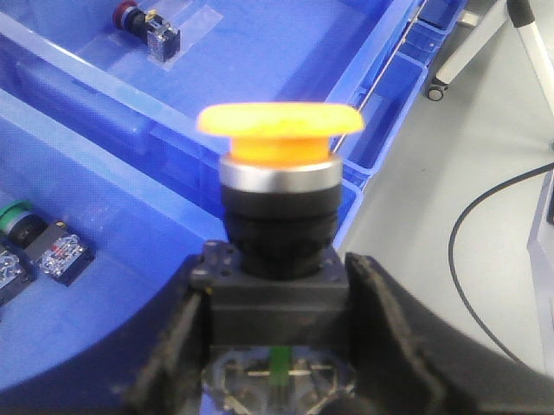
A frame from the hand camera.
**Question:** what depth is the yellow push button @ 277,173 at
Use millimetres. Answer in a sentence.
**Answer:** Relative to the camera, the yellow push button @ 277,173 sits at a depth of 90 millimetres.

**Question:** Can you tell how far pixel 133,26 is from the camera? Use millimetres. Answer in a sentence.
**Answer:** In this image, the depth of pixel 133,26 is roughly 490 millimetres.

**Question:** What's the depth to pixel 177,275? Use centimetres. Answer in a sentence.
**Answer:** Measured from the camera, pixel 177,275 is 10.7 centimetres away.

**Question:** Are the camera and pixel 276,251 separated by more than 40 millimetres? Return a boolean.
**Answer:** true

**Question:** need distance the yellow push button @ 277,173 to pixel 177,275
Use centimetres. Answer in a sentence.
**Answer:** The yellow push button @ 277,173 and pixel 177,275 sit about 3.9 centimetres from each other.

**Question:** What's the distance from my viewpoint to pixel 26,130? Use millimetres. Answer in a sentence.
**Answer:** In this image, the depth of pixel 26,130 is roughly 254 millimetres.

